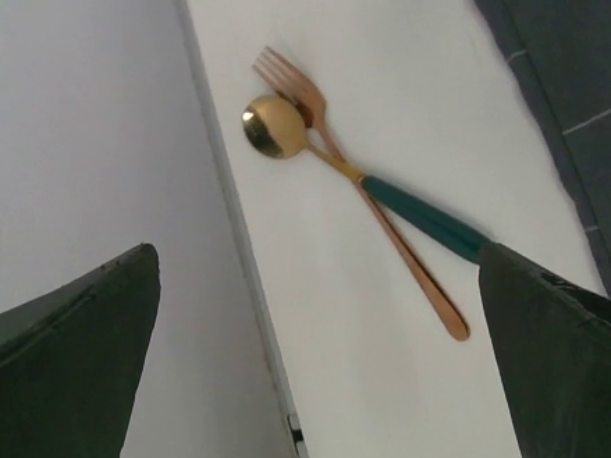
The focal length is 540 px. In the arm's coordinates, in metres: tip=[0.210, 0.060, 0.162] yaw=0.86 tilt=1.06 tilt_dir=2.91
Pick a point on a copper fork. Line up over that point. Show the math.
Copper fork: pixel (426, 280)
Spot straight below the gripper: (518, 229)
Offset right in the image: about -0.051 m
Offset up in the image: about -0.030 m
Image right, in the arm's axes = (cos(yaw), sin(yaw)) = (cos(0.86), sin(0.86)) = (0.652, 0.758)
Image up, in the arm's axes = (-sin(yaw), cos(yaw)) = (-0.758, 0.652)
Move = offset right * image right + offset up * image up = -0.051 * (0.652, 0.758) + (-0.030) * (-0.758, 0.652) = (-0.011, -0.058) m
New position = tip + move = (0.210, 0.060) + (-0.011, -0.058) = (0.199, 0.002) m
Length of the move = sqrt((-0.011)^2 + (-0.058)^2) = 0.059 m
Already lined up (within 0.02 m)? 0.059 >= 0.02, so no
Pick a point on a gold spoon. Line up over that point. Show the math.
Gold spoon: pixel (269, 128)
Spot straight below the gripper: (518, 229)
Offset right in the image: about -0.148 m
Offset up in the image: about 0.060 m
Image right, in the arm's axes = (cos(yaw), sin(yaw)) = (cos(0.86), sin(0.86)) = (0.652, 0.758)
Image up, in the arm's axes = (-sin(yaw), cos(yaw)) = (-0.758, 0.652)
Move = offset right * image right + offset up * image up = -0.148 * (0.652, 0.758) + 0.060 * (-0.758, 0.652) = (-0.142, -0.073) m
New position = tip + move = (0.210, 0.060) + (-0.142, -0.073) = (0.068, -0.013) m
Length of the move = sqrt((-0.142)^2 + (-0.073)^2) = 0.160 m
Already lined up (within 0.02 m)? 0.160 >= 0.02, so no
